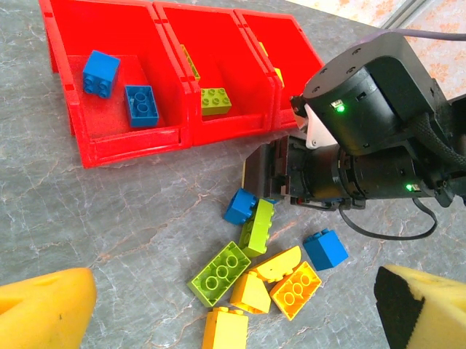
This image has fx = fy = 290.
To line the blue brick @ x=100, y=69 up horizontally with the green lego @ x=215, y=103 in the image, which way should it not slide, right or left?
left

For someone standing in front of the camera and facing it, is the blue lego @ x=325, y=251 to their right or left?
left

If you sort the long lime green brick @ x=211, y=283 and the blue lego @ x=325, y=251 by x ascending, which is at index 0, the blue lego @ x=325, y=251 or the long lime green brick @ x=211, y=283?
the long lime green brick

In the picture, if the blue brick @ x=100, y=69 slid a little to the left, would the sideways gap between the blue brick @ x=100, y=69 and the green lego @ x=215, y=103 widen?
yes

